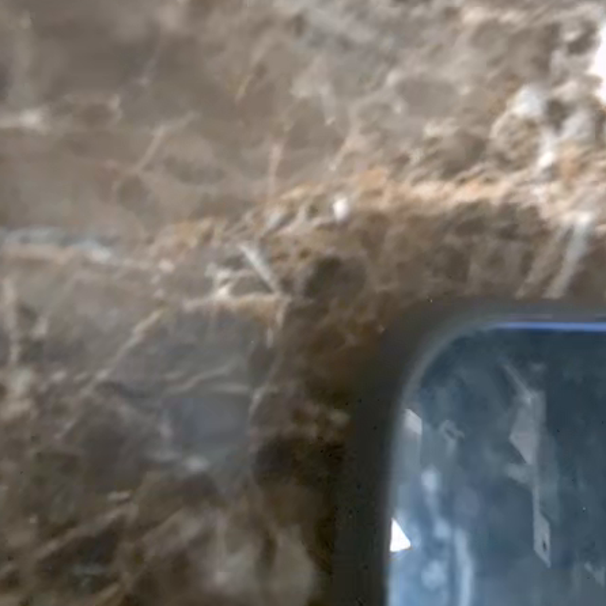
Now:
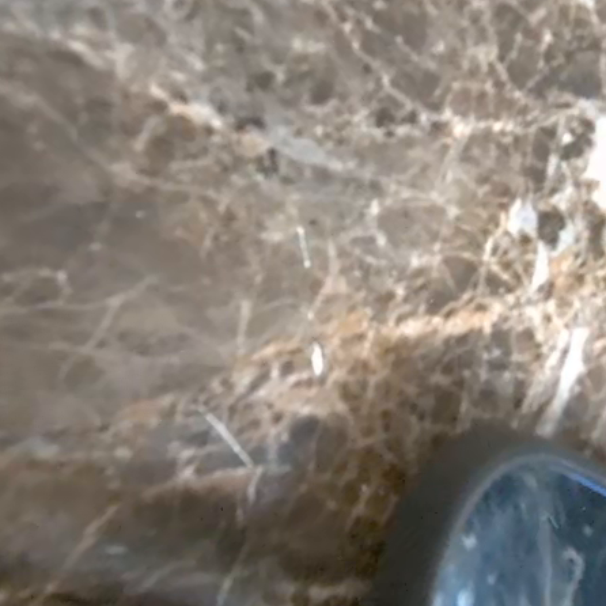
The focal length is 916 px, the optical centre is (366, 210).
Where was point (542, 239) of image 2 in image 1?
[548, 125]
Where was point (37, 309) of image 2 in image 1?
[93, 128]
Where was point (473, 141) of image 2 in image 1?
[482, 29]
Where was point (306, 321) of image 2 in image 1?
[329, 171]
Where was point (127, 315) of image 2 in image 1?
[170, 145]
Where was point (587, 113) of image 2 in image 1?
[591, 15]
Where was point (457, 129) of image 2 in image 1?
[468, 16]
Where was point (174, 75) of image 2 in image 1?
out of view
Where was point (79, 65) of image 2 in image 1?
out of view
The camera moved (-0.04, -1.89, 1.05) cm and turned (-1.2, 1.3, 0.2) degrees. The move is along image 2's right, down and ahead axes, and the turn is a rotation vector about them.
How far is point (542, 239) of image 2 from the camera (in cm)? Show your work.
Match in image 1: (548, 125)
Lens distortion: small
With the camera's turn undone = (548, 125) rotated by (1.2, -1.3, -0.2) degrees = (527, 105)
Shift in y = 105 − 239 = -134 px
Pixels from centre = 105 − 210 = -105 px
Depth = (focal length × move down − pixels from centre × move ahead) ÷ shift = (916 × (-1.89) − (-105) × 1.05) ÷ (-134) = (-1731.24 − (-110.25)) ÷ (-134) = -1620.99 ÷ (-134) = 12.1 cm
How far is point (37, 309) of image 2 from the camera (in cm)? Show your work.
Match in image 1: (93, 128)
Lens distortion: small, but non-square pixels can throw off triangulation
Estimated depth ≈ 8.7 cm
